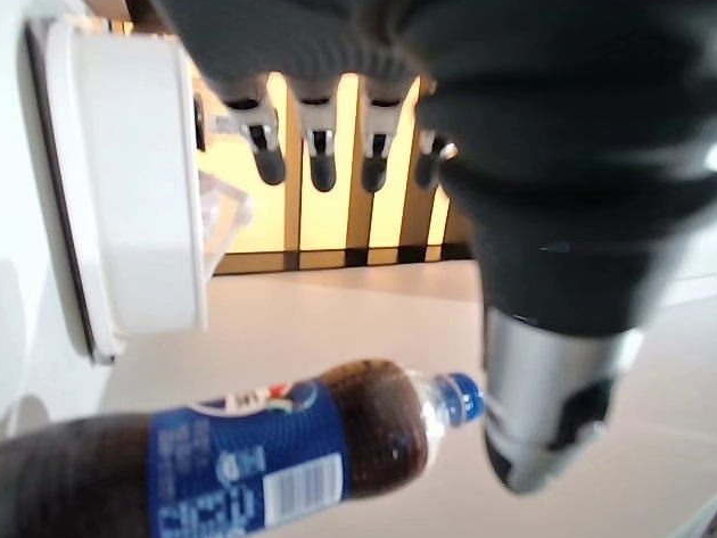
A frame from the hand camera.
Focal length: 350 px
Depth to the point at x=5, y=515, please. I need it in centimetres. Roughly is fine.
7

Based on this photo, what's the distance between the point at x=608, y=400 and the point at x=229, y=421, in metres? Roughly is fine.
0.09

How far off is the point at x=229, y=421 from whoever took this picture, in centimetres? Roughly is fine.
9

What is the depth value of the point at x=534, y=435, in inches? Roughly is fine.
3

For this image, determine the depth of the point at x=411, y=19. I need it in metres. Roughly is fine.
0.05

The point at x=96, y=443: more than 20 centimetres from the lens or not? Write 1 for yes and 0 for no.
0

